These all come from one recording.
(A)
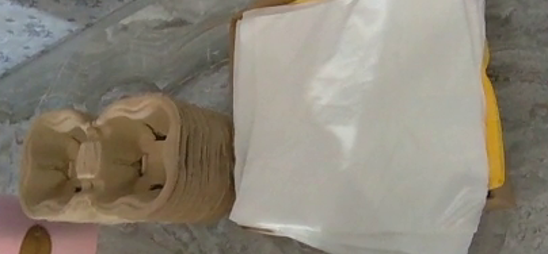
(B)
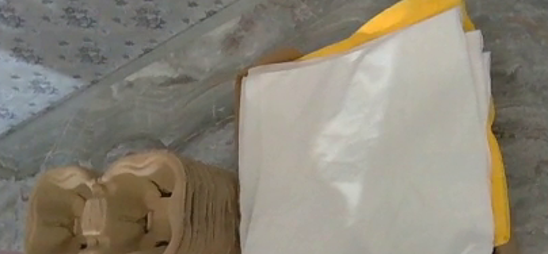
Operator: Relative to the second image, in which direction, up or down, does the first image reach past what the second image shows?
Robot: down
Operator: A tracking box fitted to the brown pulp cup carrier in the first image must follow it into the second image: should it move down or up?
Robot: down
